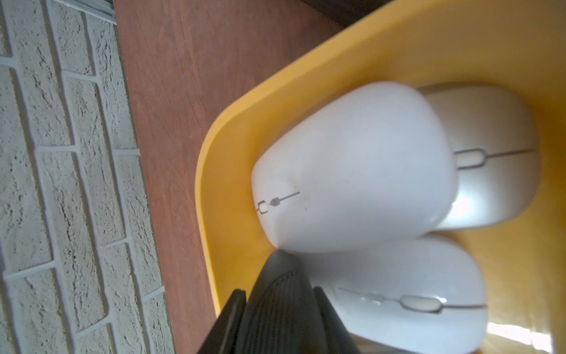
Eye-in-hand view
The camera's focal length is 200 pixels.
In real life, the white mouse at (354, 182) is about 3.6 in long.
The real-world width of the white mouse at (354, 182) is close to 2.3 in.
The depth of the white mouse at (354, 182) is 3.0 in.
